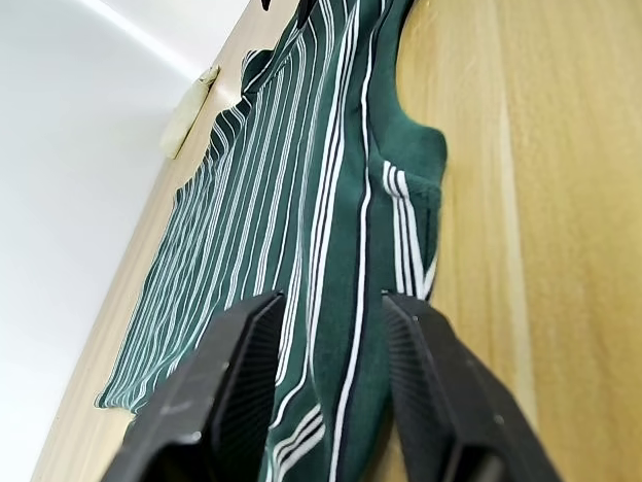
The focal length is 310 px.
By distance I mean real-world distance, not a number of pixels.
distance the point at <278, 48> to the point at <125, 414> - 42.1 centimetres
the point at <539, 353> to the point at <351, 362> dist - 5.9 centimetres
Euclidean the point at <108, 271>–the point at <356, 399> - 72.0 centimetres
farther from viewpoint the point at <356, 399> vs the point at <539, 353> - The point at <356, 399>
more distant: the point at <351, 362> or the point at <278, 48> - The point at <278, 48>
the point at <180, 149> distance to camera - 69.2 centimetres
the point at <108, 271> depth (from camera) - 66.2 centimetres
the point at <125, 414> z distance from camera - 31.0 centimetres
